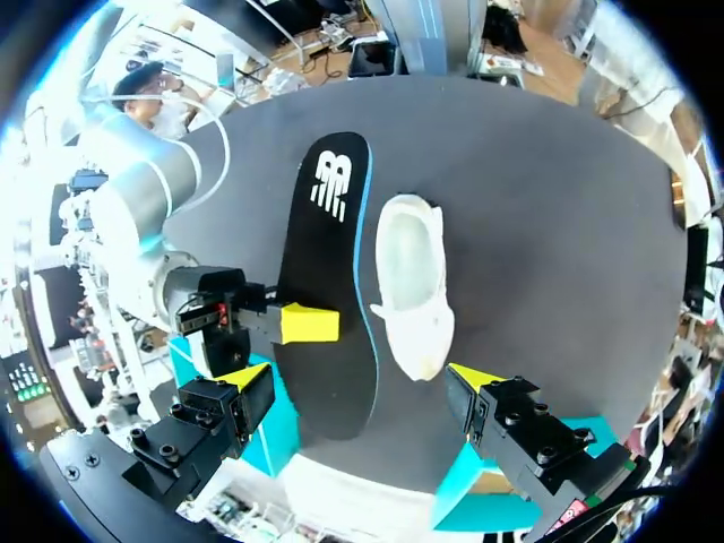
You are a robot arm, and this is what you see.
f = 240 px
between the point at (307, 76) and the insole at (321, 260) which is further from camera the point at (307, 76)
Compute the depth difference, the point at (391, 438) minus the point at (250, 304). approx. 10.4 inches
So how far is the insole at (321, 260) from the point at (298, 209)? approx. 1.7 inches
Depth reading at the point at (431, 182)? approx. 14.2 inches
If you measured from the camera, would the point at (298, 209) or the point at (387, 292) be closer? the point at (298, 209)
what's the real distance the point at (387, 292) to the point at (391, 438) approx. 14.6 inches
